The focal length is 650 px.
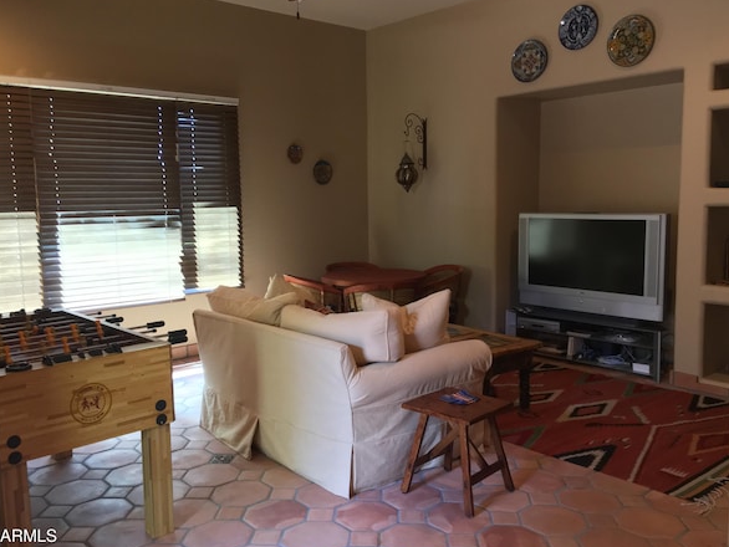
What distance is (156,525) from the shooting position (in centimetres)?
274

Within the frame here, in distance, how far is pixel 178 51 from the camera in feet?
17.6

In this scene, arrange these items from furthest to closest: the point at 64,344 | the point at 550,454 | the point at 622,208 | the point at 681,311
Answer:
the point at 622,208 > the point at 681,311 > the point at 550,454 > the point at 64,344

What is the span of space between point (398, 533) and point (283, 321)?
1.23 meters

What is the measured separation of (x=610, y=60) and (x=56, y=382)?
4250mm

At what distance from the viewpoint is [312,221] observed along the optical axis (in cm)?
641

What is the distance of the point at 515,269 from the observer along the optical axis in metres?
5.92

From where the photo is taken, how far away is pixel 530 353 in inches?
160

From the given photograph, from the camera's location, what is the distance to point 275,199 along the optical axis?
20.0 feet

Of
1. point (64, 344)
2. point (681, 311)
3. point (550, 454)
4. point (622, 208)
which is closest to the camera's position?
point (64, 344)

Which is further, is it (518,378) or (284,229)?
(284,229)

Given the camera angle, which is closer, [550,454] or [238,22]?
[550,454]

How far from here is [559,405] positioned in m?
4.32

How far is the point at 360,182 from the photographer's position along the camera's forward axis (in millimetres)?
6812

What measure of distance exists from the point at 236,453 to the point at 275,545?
969 millimetres

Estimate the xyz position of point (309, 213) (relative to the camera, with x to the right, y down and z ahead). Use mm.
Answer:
(-542, -590, 6372)

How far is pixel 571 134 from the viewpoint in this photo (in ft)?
18.8

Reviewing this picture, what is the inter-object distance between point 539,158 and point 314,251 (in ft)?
7.57

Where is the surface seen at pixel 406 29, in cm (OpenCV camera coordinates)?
(40, -236, 627)

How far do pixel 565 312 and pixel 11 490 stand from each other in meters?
4.21

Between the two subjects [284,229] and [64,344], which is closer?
[64,344]

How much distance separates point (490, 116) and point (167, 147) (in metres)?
2.75

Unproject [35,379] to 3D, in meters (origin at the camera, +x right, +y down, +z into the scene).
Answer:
(-1.18, 0.38, 2.33)
